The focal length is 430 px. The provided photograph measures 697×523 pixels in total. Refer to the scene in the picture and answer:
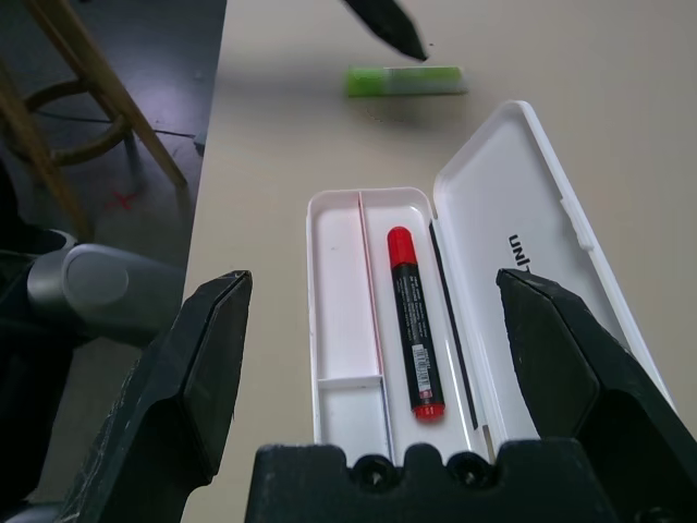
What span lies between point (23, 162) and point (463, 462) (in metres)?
1.567

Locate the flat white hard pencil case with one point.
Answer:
(346, 279)

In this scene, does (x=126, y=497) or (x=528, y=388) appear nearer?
(x=126, y=497)

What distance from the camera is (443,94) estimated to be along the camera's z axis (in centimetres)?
38.5

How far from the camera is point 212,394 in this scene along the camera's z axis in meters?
0.090

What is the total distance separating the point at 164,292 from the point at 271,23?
29.9 cm

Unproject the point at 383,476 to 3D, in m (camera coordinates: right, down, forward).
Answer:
(0.006, 0.031, 0.062)

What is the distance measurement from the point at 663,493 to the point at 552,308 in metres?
0.039

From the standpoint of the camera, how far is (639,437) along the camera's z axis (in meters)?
0.072

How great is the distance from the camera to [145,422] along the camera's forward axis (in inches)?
2.82

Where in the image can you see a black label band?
[413,316]

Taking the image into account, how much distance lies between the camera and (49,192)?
121.6 cm

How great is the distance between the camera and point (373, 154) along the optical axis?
341mm

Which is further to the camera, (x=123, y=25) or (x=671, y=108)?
(x=123, y=25)

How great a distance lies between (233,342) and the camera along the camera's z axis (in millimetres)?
106

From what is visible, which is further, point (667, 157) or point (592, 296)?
point (667, 157)

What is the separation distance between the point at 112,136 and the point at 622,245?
1133 mm

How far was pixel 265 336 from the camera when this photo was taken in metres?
0.256

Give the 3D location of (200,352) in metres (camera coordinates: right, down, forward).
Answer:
(-0.028, 0.018, 0.086)
